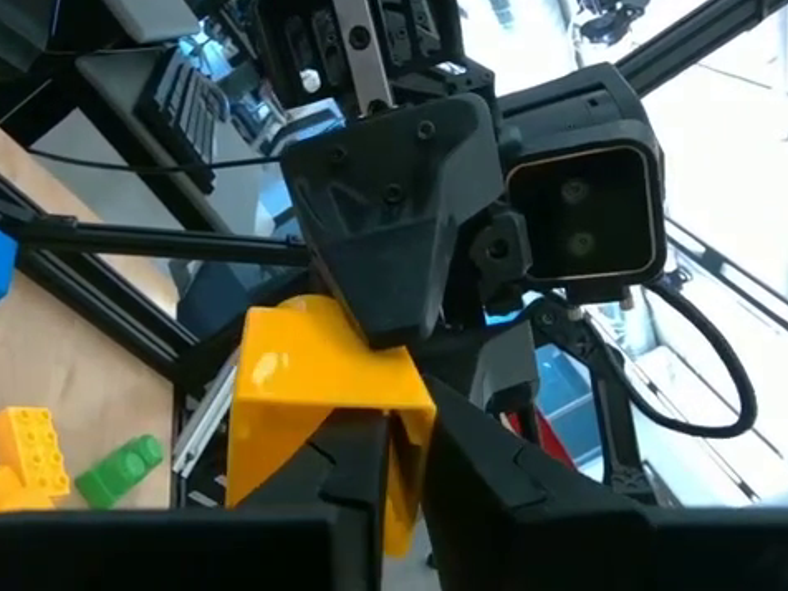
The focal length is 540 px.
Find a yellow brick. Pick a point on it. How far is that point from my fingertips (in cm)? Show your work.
Where the fingertips would meet: at (393, 392), depth ≈ 11.0 cm
Yellow brick: at (20, 426), depth ≈ 35.0 cm
Forward = object depth - fingertip depth = 35.0 - 11.0 = 24.0 cm
Right of the fingertips ≈ -22.3 cm
Down from the fingertips ≈ 6.5 cm
Total distance = √(forward² + right² + down²) = √(24.0² + (-22.3)² + 6.5²) = 33.4 cm
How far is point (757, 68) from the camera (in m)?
2.828
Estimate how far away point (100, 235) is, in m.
0.463
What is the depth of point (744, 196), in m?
3.451
